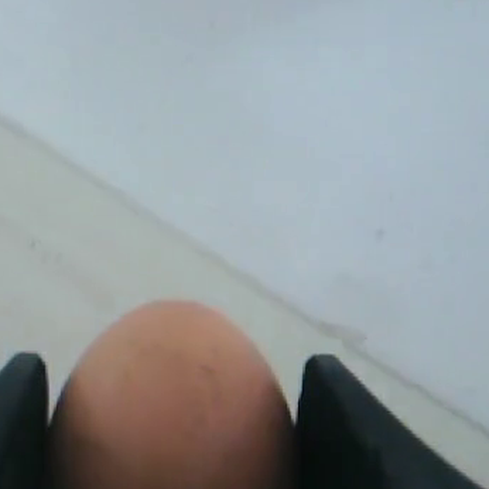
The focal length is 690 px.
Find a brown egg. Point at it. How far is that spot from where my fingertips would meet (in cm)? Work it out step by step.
Where the fingertips would meet: at (178, 405), depth ~ 12.0 cm
Brown egg: at (173, 474), depth ~ 9.3 cm
Ahead = object depth - fingertip depth = 9.3 - 12.0 = -2.7 cm
Right of the fingertips ~ -0.1 cm
Down from the fingertips ~ 0.2 cm
Straight-line distance = sqrt(ahead**2 + right**2 + down**2) = sqrt((-2.7)**2 + (-0.1)**2 + 0.2**2) = 2.7 cm
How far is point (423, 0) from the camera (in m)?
0.230
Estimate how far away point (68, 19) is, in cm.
30.8
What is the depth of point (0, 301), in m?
0.316
